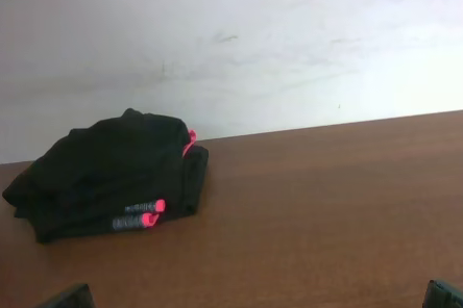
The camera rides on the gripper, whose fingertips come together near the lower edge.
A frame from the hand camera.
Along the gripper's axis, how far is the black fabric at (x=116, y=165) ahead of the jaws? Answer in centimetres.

30.9 cm

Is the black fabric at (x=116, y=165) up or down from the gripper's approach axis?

down

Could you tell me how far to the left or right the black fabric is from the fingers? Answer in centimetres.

left by 17.7 cm

